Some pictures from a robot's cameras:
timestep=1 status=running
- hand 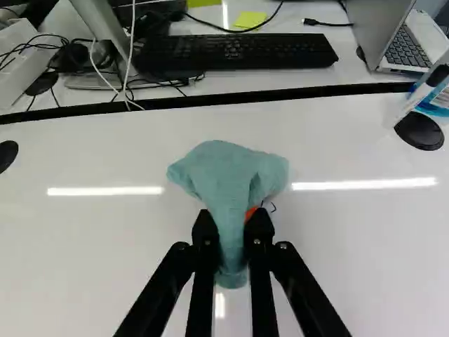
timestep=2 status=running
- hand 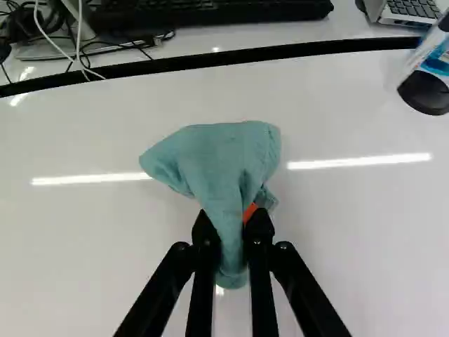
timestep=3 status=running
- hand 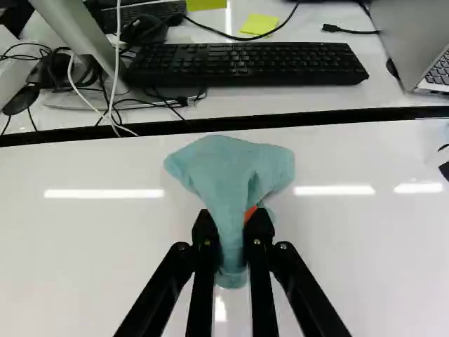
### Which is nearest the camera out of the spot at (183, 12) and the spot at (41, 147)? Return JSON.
{"answer": "spot at (41, 147)"}

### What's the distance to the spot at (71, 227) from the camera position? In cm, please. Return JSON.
{"answer_cm": 23.5}

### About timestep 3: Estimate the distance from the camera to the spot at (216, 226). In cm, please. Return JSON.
{"answer_cm": 12.4}

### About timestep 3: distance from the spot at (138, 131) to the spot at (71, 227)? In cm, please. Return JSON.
{"answer_cm": 18.4}

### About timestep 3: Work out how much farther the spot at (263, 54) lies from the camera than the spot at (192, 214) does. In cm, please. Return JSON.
{"answer_cm": 8.5}

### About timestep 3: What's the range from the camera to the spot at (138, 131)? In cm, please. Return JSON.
{"answer_cm": 31.3}

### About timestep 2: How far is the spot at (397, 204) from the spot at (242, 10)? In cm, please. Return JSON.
{"answer_cm": 38.4}

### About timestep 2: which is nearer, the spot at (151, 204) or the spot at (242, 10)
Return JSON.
{"answer": "spot at (151, 204)"}

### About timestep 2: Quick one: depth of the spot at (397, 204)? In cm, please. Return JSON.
{"answer_cm": 20.3}

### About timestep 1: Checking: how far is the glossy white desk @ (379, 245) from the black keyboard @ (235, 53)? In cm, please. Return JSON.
{"answer_cm": 42.8}

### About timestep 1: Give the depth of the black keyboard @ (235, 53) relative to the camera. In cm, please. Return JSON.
{"answer_cm": 35.9}

